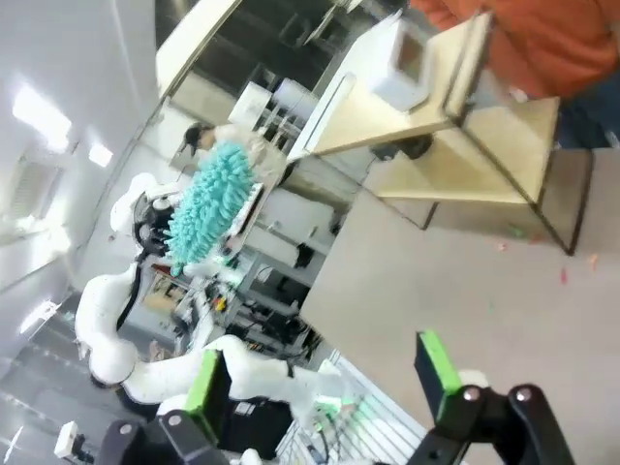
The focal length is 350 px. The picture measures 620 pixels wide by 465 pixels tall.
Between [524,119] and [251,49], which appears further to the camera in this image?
[251,49]

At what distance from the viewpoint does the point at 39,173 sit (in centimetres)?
233.5

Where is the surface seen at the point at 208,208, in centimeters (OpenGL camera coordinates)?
(-16.6, 5.1, -55.1)

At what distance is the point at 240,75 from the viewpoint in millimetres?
5434

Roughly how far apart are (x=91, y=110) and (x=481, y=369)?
12.172ft

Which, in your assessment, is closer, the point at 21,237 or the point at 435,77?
the point at 435,77

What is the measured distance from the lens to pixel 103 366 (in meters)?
0.736

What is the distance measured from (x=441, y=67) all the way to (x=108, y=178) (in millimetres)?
5697

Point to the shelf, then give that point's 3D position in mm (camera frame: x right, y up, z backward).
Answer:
(465, 165), at (266, 128, -548)

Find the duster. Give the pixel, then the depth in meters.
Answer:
(208, 202), 0.546 meters

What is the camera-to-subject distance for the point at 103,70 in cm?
251.8

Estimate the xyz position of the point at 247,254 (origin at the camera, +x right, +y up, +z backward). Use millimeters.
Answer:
(-469, -109, -2564)

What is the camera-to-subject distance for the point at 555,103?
16.12 inches

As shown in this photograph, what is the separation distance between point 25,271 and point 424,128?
4228 millimetres

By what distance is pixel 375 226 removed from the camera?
40.11 inches

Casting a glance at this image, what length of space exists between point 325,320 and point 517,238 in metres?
0.609

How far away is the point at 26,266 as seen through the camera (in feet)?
9.578

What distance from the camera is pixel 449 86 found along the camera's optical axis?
351 mm

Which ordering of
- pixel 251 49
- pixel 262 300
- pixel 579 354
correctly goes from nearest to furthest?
pixel 579 354, pixel 262 300, pixel 251 49
